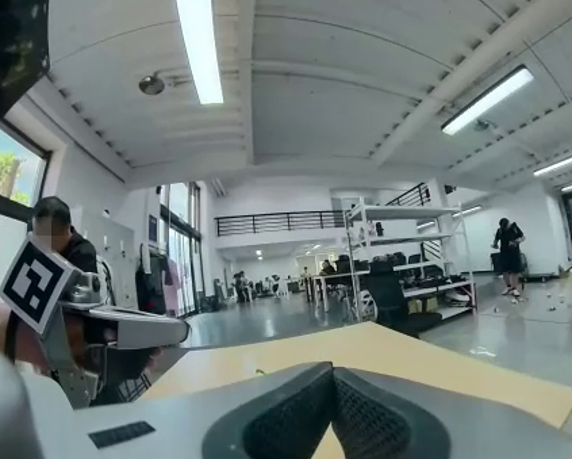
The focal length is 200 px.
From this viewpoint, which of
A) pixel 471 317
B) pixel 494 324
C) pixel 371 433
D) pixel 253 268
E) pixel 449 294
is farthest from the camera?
pixel 253 268

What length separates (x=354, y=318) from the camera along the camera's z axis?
8.544 ft

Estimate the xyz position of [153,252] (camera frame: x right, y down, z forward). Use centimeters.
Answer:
(-199.4, 27.7, 294.7)

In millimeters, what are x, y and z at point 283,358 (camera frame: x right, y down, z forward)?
(-29, 493, 707)

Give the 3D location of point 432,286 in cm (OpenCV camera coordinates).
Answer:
(201.5, 74.6, 229.9)

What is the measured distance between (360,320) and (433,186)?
278.8 cm

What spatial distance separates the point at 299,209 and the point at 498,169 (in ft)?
15.00

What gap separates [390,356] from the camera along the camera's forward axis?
53.4cm

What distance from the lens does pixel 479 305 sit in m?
2.37

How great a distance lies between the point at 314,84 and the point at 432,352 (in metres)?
2.26

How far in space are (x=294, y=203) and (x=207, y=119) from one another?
3.11m

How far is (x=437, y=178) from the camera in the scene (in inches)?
124.23

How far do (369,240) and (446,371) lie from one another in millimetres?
2075

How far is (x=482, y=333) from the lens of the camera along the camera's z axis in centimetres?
150.3

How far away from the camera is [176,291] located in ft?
10.65

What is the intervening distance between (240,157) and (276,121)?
74.0 centimetres

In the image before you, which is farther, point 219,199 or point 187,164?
point 219,199

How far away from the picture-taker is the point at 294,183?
513.0cm

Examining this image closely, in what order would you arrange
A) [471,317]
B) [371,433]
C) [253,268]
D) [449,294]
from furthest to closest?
1. [253,268]
2. [449,294]
3. [471,317]
4. [371,433]

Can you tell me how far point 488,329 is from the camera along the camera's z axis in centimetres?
151.8

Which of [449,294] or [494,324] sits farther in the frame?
[449,294]

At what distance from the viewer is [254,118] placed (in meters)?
2.26

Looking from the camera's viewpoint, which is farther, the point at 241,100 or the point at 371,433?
the point at 241,100
